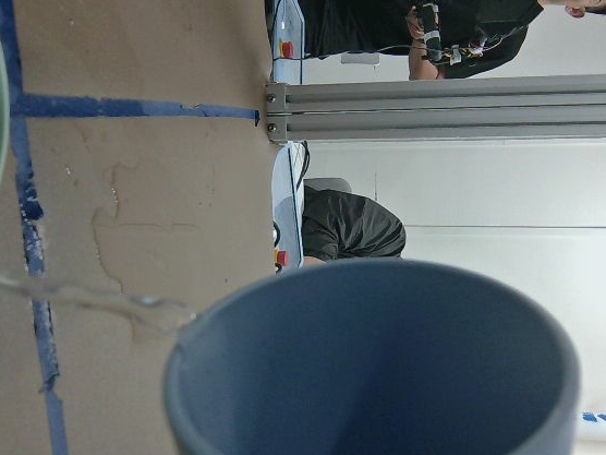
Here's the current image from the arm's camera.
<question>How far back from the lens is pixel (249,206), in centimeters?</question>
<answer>53.1 centimeters</answer>
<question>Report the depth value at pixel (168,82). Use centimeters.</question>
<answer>34.9 centimeters</answer>
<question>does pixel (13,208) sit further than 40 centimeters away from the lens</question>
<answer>no</answer>
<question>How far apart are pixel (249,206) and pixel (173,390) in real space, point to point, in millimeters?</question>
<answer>425 millimeters</answer>
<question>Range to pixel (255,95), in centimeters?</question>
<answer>53.9 centimeters</answer>
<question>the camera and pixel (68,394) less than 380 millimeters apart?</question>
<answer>yes</answer>
